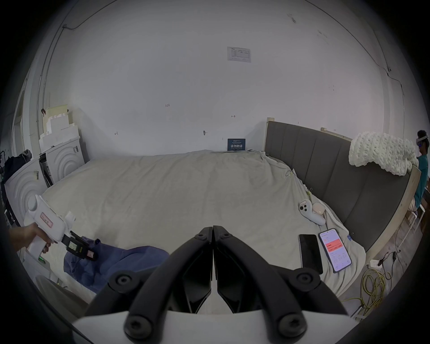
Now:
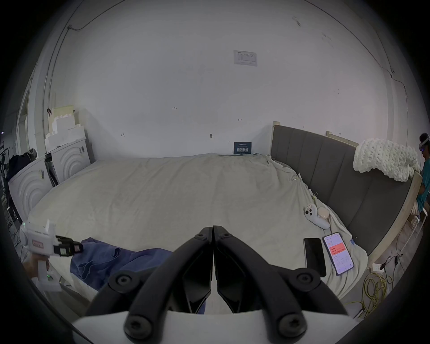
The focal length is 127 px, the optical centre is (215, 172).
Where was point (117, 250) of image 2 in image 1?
[109, 248]
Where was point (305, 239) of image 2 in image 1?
[300, 235]
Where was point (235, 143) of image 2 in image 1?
[229, 140]
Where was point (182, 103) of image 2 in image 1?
[175, 100]
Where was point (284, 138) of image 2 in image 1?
[278, 134]
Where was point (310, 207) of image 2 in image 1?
[304, 203]
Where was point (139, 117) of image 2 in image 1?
[132, 115]
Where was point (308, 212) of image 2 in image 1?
[302, 208]
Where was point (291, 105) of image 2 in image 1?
[285, 101]
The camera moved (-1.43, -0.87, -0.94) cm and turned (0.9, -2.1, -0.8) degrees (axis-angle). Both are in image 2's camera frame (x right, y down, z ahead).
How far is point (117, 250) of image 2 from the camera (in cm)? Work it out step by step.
Match in image 1: (109, 248)
Lens distortion: too large to triangulate
Depth by eye ~ 28.0 cm
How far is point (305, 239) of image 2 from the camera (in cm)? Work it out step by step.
Match in image 1: (300, 235)
Lens distortion: too large to triangulate
Depth by eye ~ 32.5 cm
